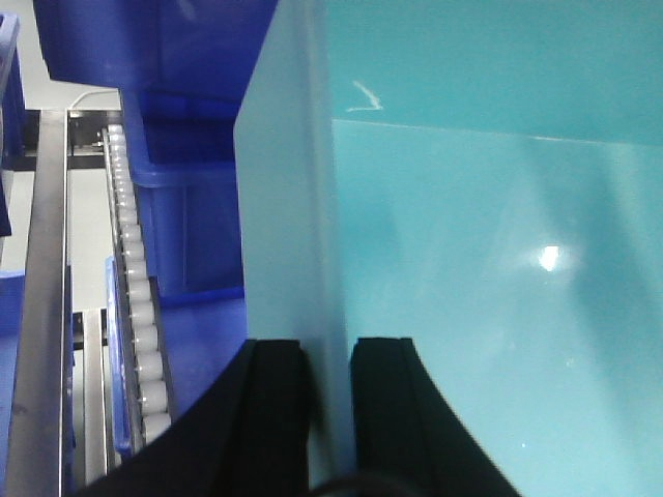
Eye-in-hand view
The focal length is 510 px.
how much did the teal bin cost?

Can't tell the price from a photo.

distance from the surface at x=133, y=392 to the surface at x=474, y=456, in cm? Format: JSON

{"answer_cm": 44.8}

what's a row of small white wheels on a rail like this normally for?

It lets bins or boxes roll along easily.

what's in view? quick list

Teal bin, dark blue bins, white rollers, metal rails, black gripper fingers

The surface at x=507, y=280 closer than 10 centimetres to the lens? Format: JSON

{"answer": false}

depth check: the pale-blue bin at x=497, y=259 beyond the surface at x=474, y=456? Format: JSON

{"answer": true}

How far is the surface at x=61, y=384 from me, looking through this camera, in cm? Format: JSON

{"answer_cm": 41.4}

